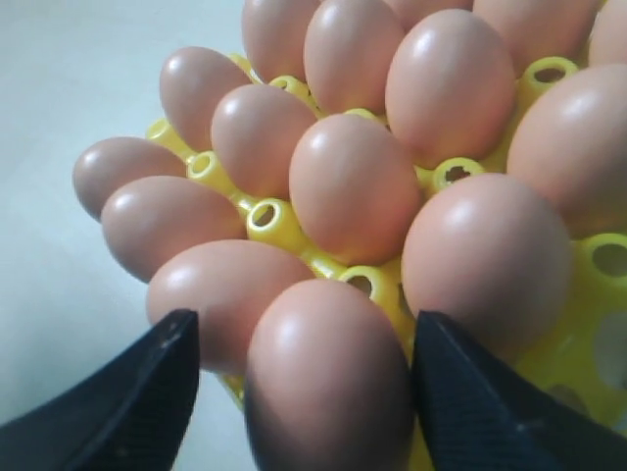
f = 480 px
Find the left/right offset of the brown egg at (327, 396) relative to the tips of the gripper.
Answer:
Right by 3 mm
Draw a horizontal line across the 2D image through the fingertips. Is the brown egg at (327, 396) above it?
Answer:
No
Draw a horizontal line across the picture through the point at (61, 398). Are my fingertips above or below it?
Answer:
Above
